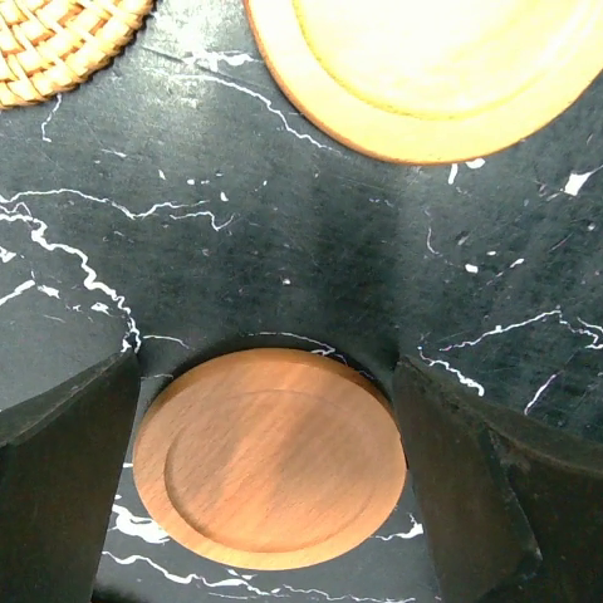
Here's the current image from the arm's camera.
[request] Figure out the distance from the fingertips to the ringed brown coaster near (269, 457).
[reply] 3.0 cm
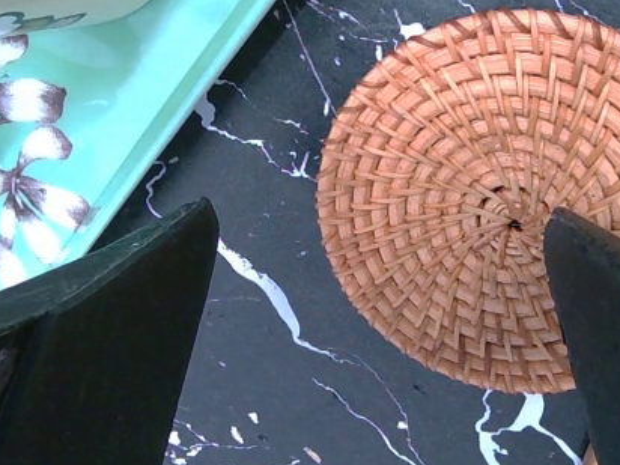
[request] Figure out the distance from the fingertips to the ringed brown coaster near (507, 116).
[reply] 4.2 cm
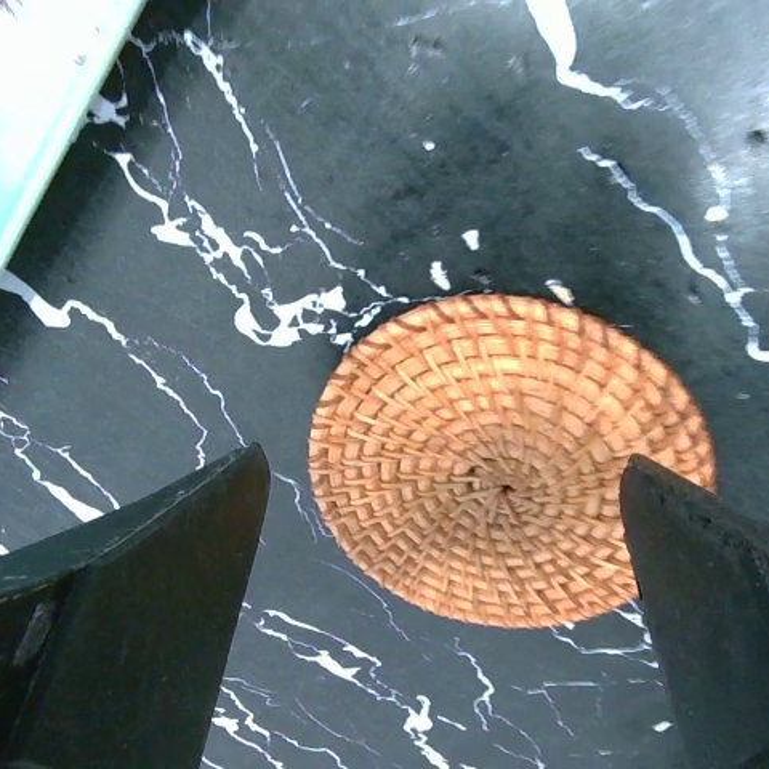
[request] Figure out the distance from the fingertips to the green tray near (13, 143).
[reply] 12.6 cm
